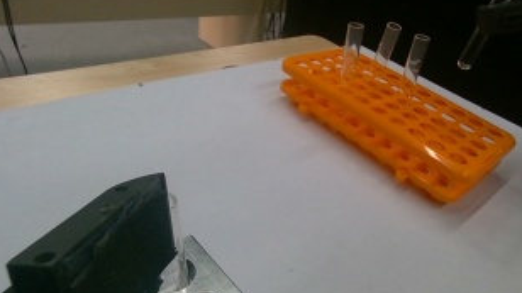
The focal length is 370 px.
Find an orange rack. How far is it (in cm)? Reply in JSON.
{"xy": [426, 138], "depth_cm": 34.1}
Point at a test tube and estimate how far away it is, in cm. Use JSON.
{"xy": [478, 41], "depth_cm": 35.3}
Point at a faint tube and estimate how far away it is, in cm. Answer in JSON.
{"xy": [355, 31], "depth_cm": 34.3}
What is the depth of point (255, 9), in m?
1.775
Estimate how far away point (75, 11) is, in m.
1.306
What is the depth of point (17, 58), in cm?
127.2
